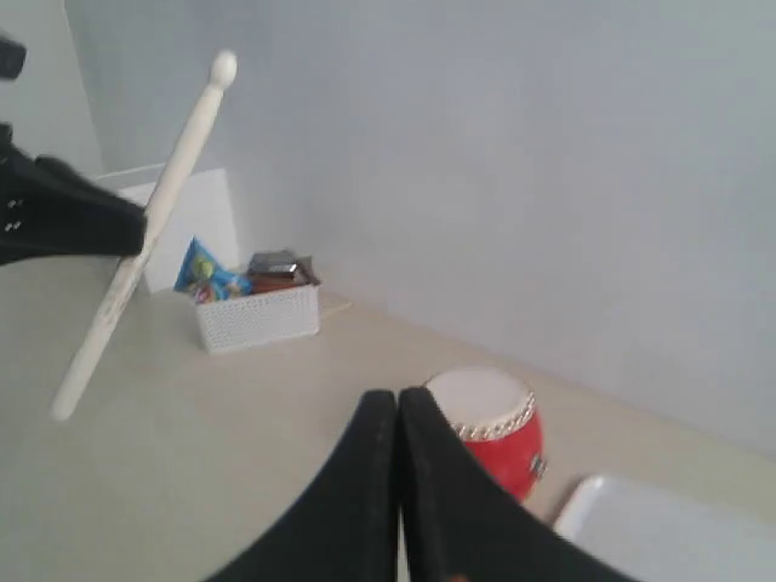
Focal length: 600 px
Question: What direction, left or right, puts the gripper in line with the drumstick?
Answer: Left, I think.

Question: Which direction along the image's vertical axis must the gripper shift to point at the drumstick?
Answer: Up.

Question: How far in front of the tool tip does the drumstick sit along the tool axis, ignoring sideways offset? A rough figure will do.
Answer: Still 11 in.

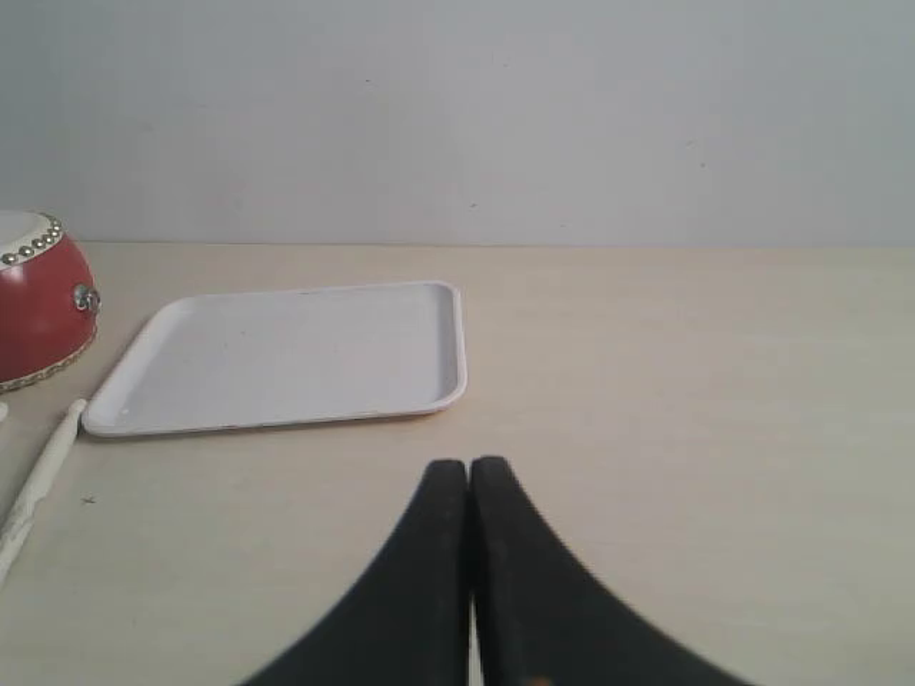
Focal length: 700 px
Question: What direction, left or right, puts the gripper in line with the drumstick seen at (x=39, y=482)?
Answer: Left, I think.

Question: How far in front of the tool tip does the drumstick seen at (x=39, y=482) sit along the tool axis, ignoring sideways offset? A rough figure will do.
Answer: Still 11 in.

